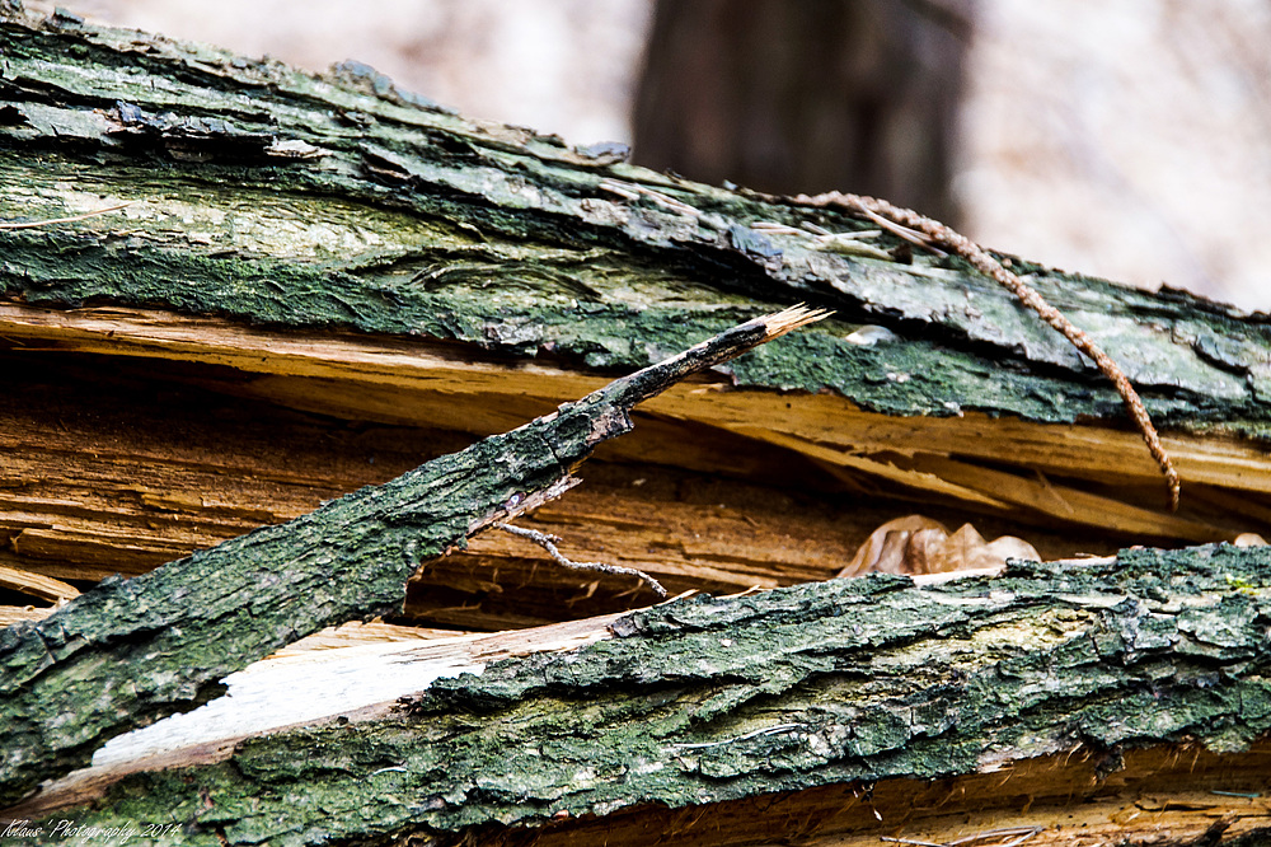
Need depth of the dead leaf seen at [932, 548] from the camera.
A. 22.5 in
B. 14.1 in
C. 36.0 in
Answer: B. 14.1 in
